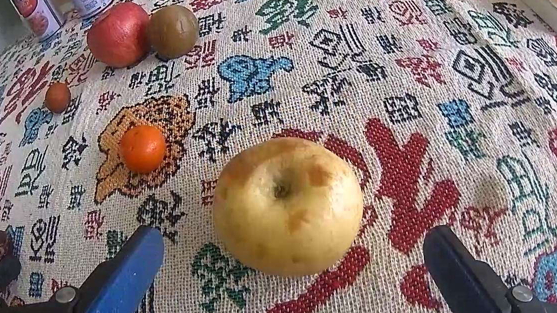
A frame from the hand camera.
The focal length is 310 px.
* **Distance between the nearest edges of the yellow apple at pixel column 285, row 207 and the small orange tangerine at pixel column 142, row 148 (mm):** 77
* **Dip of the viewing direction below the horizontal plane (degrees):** 57
